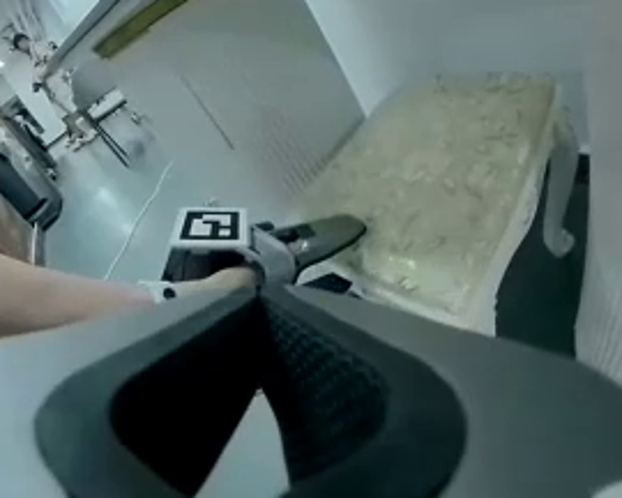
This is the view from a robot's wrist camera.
What is the Euclidean distance between the surface at column 528, row 58 and the surface at column 254, row 206? (in inches)

23.4 in.

The surface at column 565, row 8 is how far from the surface at column 118, row 266? (in inches)

67.0 in.

How far back from the lens is the surface at column 118, row 266? (in inches)

57.2 in.

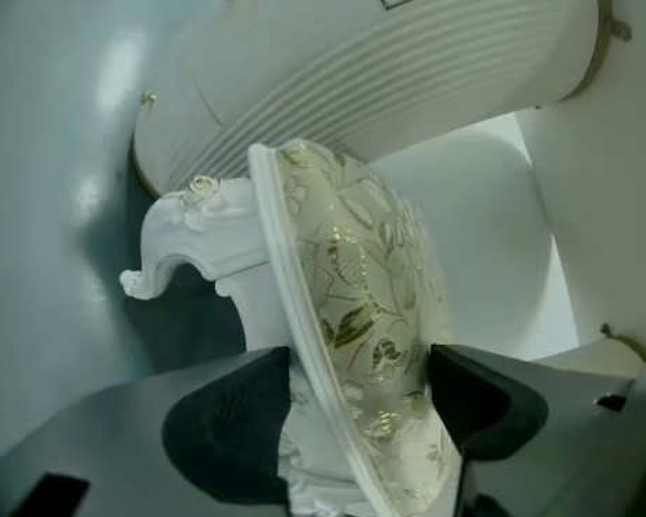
What is the Euclidean distance between the surface at column 513, row 152 and the surface at column 288, row 286? (in inches)

25.4 in.

The surface at column 314, row 303 is how far from the surface at column 238, row 207? (in inches)

1.9 in.

How far back from the lens is the surface at column 513, row 152? (in inches)

14.3 in.

